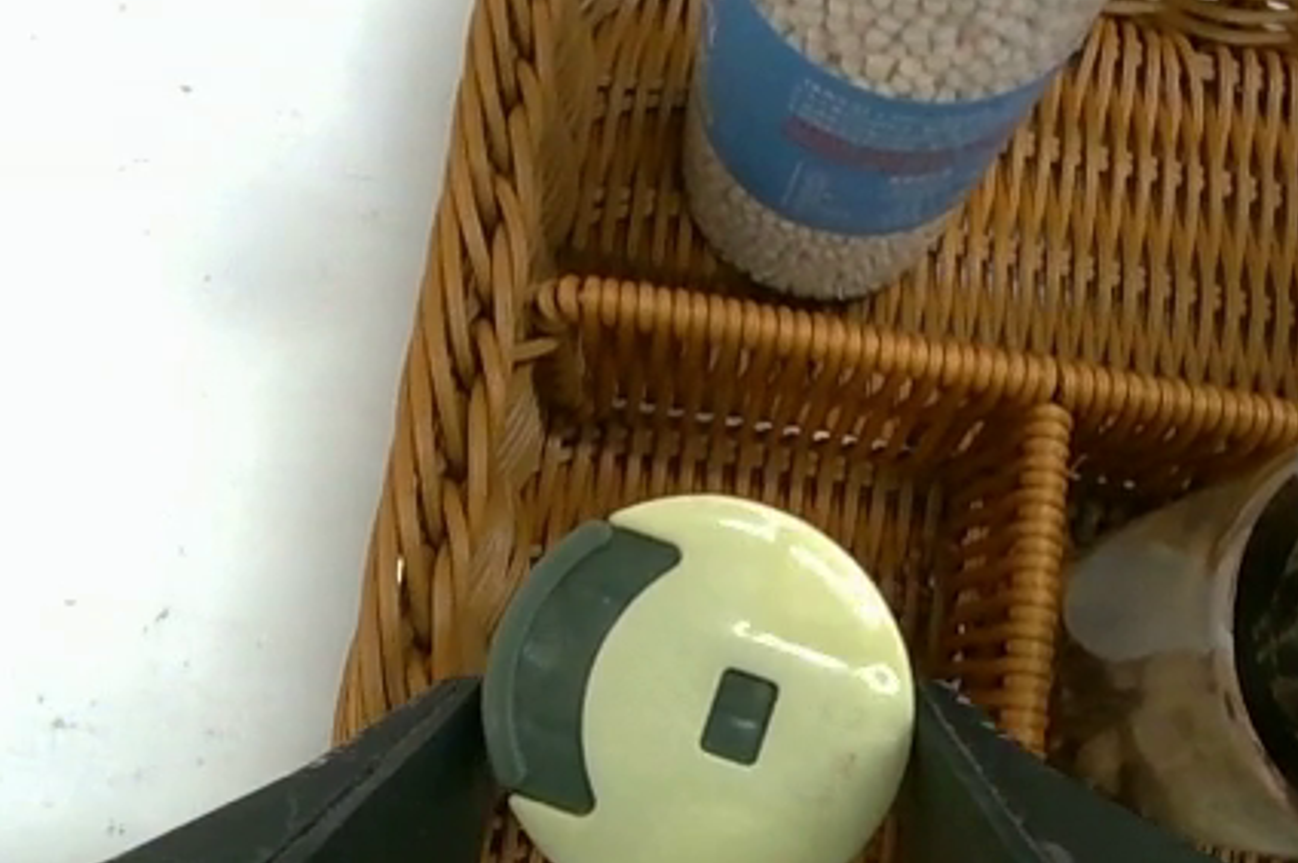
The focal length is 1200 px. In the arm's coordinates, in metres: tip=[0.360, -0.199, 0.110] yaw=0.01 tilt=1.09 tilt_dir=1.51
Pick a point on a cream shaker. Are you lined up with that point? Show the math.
Cream shaker: at (714, 665)
Where the gripper would land if lowered straight down: (689, 707)
Gap right in the image ≈ 0.000 m
Gap up in the image ≈ 0.002 m
Image right, in the arm's axes = (cos(yaw), sin(yaw)) = (cos(0.01), sin(0.01)) = (1.000, 0.010)
Image up, in the arm's axes = (-sin(yaw), cos(yaw)) = (-0.010, 1.000)
Move = gap right × image right + gap up × image up = 0.000 × (1.000, 0.010) + 0.002 × (-0.010, 1.000) = (0.000, 0.002) m
Target = tip + move = (0.360, -0.199) + (0.000, 0.002) = (0.360, -0.197) m
Length of the move = √(0.000² + 0.002²) = 0.002 m
Lined up (within 0.02 m)? 0.002 < 0.02, so yes
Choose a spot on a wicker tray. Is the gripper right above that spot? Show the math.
Wicker tray: at (500, 221)
Where the gripper would land if lowered straight down: (689, 707)
Gap right in the image ≈ -0.028 m
Gap up in the image ≈ 0.082 m
Image right, in the arm's axes = (cos(yaw), sin(yaw)) = (cos(0.01), sin(0.01)) = (1.000, 0.010)
Image up, in the arm's axes = (-sin(yaw), cos(yaw)) = (-0.010, 1.000)
Move = gap right × image right + gap up × image up = -0.028 × (1.000, 0.010) + 0.082 × (-0.010, 1.000) = (-0.029, 0.082) m
Target = tip + move = (0.360, -0.199) + (-0.029, 0.082) = (0.331, -0.117) m
Length of the move = √((-0.029)² + 0.082²) = 0.087 m
Lined up (within 0.02 m)? 0.087 ≥ 0.02, so no
